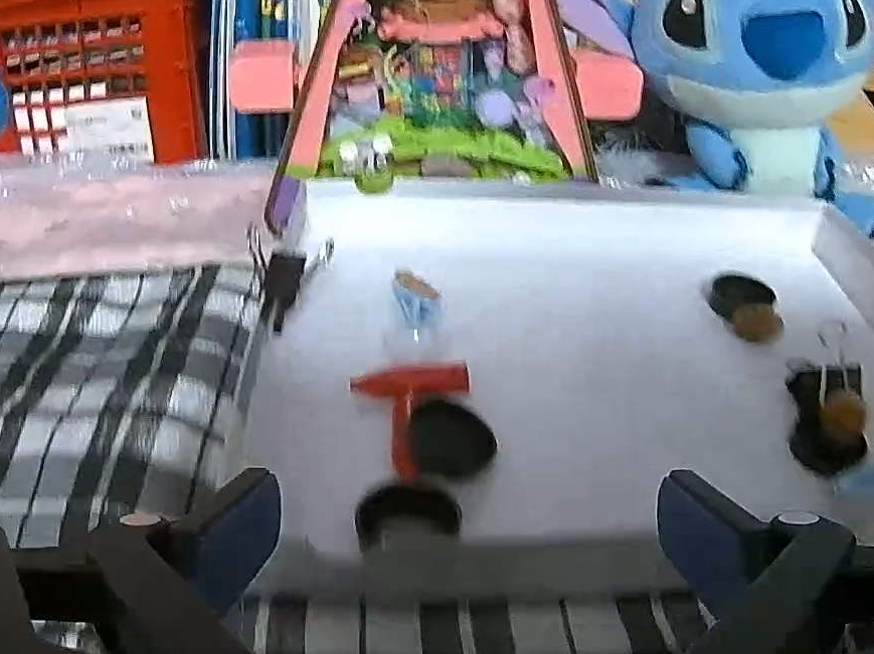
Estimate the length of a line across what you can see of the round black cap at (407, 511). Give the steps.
True span ~ 3.4 cm
Opposite edges: (354, 520), (458, 504)
Apparent span = sqrt((458 - 354)**2 + (520 - 504)**2) = 105 px
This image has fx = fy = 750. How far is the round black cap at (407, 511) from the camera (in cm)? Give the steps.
Distance from the camera = focal length * true span / apparent span = 750 * 3.4 / 105 = 24.3 cm
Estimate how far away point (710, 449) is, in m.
0.279
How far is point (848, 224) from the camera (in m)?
0.388
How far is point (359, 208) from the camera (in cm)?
38.6
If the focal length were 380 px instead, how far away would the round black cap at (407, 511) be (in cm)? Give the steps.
Distance from the camera = focal length * true span / apparent span = 380 * 3.4 / 105 = 12.3 cm
